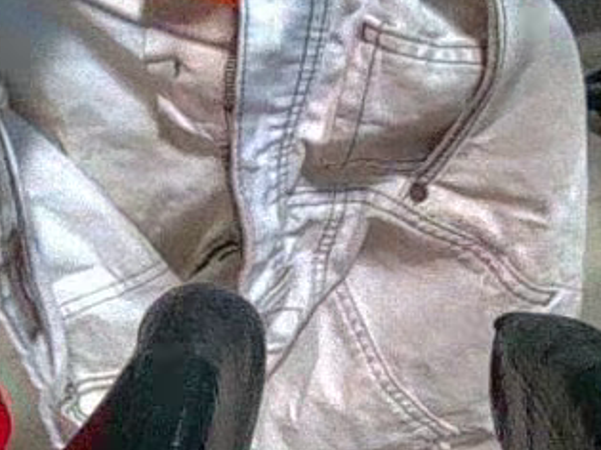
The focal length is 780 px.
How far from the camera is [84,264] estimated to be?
0.393 meters

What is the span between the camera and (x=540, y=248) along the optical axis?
0.340 meters

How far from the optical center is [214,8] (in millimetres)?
336

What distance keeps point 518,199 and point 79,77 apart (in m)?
0.212

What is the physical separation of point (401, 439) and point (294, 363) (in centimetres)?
6.8

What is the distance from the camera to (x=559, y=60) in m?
0.310

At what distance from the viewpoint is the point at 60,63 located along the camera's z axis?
36.7 centimetres

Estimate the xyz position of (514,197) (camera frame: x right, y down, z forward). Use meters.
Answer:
(0.094, -0.012, 0.336)

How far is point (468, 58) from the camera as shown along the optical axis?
11.84 inches

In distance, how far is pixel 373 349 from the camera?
0.384 meters

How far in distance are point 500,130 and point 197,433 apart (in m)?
0.278

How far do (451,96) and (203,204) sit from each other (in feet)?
0.464

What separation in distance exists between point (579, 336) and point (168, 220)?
324mm

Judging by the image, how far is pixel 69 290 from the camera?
394 mm

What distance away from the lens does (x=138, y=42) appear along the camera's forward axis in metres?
0.357

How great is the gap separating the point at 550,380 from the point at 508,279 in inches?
10.89

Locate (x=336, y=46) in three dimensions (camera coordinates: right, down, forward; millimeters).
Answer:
(15, -71, 308)

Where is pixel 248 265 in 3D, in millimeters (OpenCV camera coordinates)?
(-23, 19, 343)
